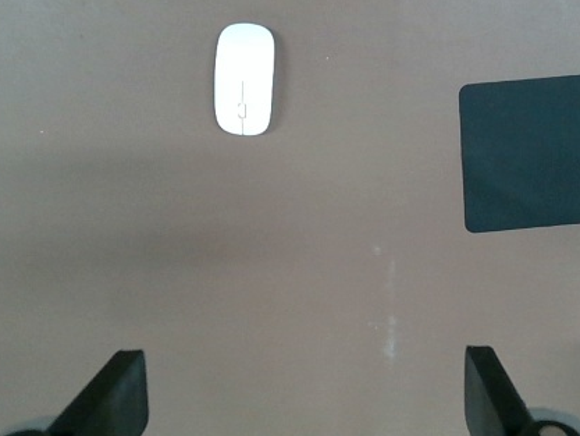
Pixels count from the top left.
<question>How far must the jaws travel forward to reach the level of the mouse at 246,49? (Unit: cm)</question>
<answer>38.6 cm ahead.</answer>
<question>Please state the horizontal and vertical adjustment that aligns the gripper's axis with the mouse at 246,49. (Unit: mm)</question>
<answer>Shift 85 mm left and 133 mm up.</answer>
